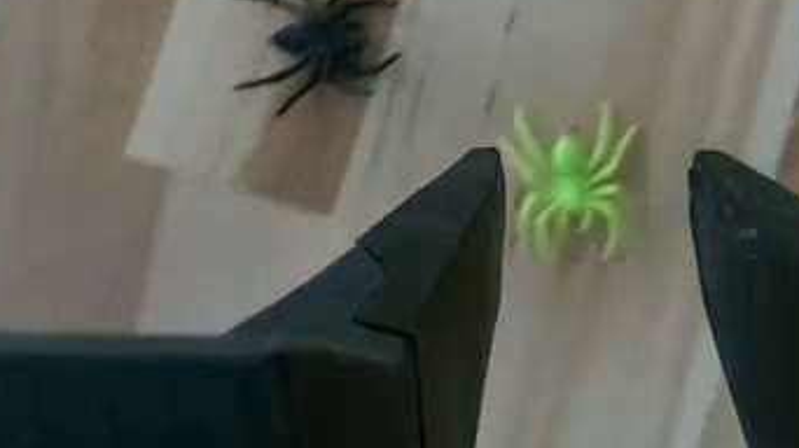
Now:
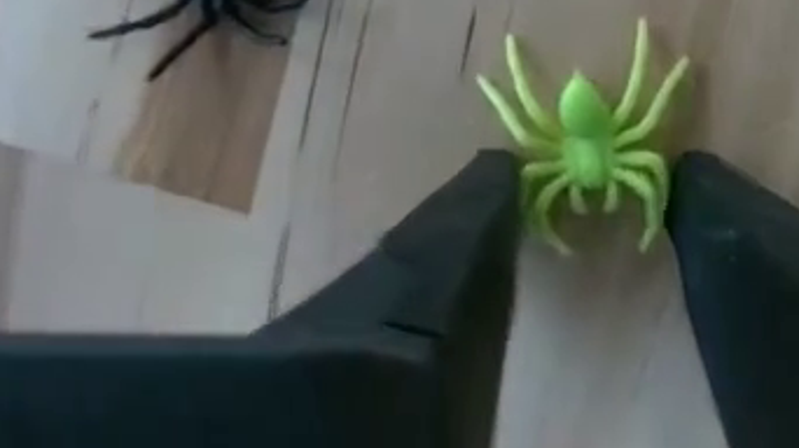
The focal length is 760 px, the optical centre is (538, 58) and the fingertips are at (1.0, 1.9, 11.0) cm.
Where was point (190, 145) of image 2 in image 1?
[292, 168]
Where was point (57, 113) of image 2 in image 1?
[196, 142]
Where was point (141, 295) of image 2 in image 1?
[243, 280]
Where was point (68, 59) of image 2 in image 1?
[208, 104]
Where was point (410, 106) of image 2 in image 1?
[446, 139]
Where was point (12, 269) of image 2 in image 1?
[150, 260]
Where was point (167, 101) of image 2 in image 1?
[279, 136]
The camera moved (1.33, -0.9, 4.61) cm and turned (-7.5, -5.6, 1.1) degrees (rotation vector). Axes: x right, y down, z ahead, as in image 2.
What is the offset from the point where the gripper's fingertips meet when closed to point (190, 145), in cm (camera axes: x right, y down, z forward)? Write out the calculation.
Same point in image 1: (292, 168)
Lens distortion: small
Without the rotation = (292, 168) rotated by (7.5, 5.6, -1.1) degrees = (375, 70)
Disparity in x = 375 - 190 = 185 px
Pixels from centre = 375 - 538 = -163 px
Depth = (focal length * move right - pixels from centre * move ahead) / disparity = (760 * 1.33 - (-163) * 4.61) / 185 = (1010.8 - (-751.43)) / 185 = 1762.23 / 185 = 9.5 cm
Right of the camera = (x - centre x) * depth / focal length = (190 - 538) * 9.5 / 760 = -4.3 cm
Down from the camera = (y - centre y) * depth / focal length = (145 - 58) * 9.5 / 760 = 1.1 cm
From the fingertips = (right, down, depth) - fingertips = (-4.3, 1.1, 9.5) - (1.0, 1.9, 11.0) = (-5.3, -0.8, -1.5) cm
Would closing now pinch that exact spot? no
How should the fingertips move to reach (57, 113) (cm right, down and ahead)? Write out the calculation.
Same point in image 1: (196, 142)
Lens distortion: small
Without the rotation = (196, 142) rotated by (7.5, 5.6, -1.1) degrees = (284, 46)
Disparity in x = 284 - 57 = 227 px
Pixels from centre = 284 - 538 = -254 px
Depth = (focal length * move right - pixels from centre * move ahead) / disparity = (760 * 1.33 - (-254) * 4.61) / 227 = (1010.8 - (-1170.94)) / 227 = 2181.74 / 227 = 9.6 cm
Right of the camera = (x - centre x) * depth / focal length = (57 - 538) * 9.6 / 760 = -6.1 cm
Down from the camera = (y - centre y) * depth / focal length = (113 - 58) * 9.6 / 760 = 0.7 cm
From the fingertips = (right, down, depth) - fingertips = (-6.1, 0.7, 9.6) - (1.0, 1.9, 11.0) = (-7.1, -1.2, -1.4) cm
Would closing now pinch that exact spot? no
